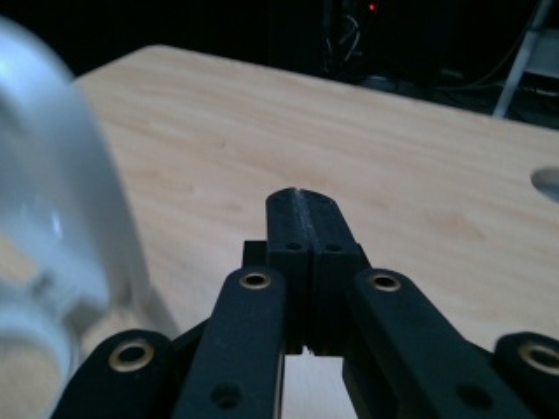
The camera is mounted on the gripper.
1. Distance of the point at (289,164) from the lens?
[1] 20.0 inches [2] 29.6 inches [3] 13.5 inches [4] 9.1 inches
3
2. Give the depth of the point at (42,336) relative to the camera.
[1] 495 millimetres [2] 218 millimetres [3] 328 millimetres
2
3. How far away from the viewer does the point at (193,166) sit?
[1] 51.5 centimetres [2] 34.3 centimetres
2
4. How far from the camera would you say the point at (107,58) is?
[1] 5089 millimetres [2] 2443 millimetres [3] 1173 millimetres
3
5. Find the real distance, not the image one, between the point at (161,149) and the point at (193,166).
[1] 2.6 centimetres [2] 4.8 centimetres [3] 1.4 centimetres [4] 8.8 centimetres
2
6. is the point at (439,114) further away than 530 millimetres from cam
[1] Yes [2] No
2
